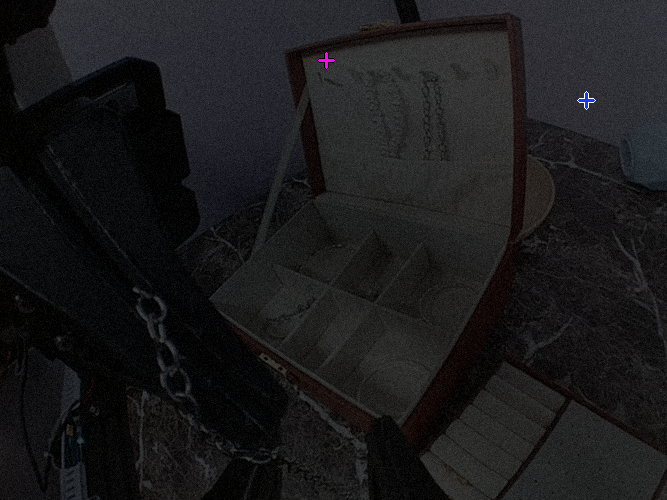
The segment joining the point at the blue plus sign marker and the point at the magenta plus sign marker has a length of 15.4 inches.
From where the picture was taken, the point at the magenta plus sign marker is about 12.4 inches away.
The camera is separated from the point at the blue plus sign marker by 15.5 inches.
